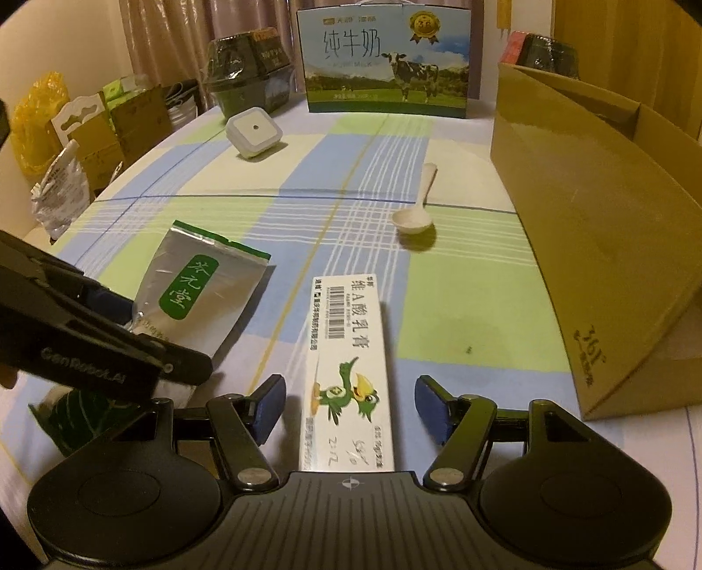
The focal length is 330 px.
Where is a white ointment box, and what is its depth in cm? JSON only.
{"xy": [351, 351], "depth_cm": 15.8}
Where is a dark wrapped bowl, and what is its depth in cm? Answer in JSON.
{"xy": [246, 70], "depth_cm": 42.6}
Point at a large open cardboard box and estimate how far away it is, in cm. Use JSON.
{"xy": [592, 241], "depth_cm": 14.3}
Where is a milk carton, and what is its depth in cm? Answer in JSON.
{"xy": [386, 57], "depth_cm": 40.8}
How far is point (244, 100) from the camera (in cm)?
46.8
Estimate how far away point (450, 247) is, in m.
0.249
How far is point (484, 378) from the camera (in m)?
0.171
